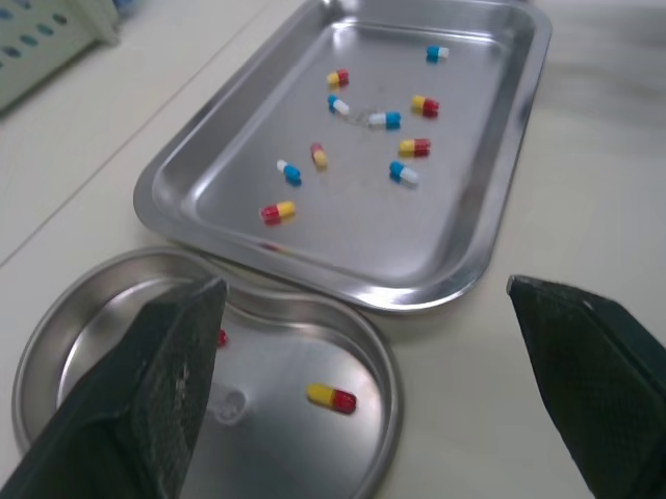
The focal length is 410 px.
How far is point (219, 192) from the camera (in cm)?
26.7
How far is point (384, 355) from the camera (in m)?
0.17
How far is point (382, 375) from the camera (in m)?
0.17
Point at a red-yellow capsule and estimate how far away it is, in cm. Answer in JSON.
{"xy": [331, 397], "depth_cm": 17.2}
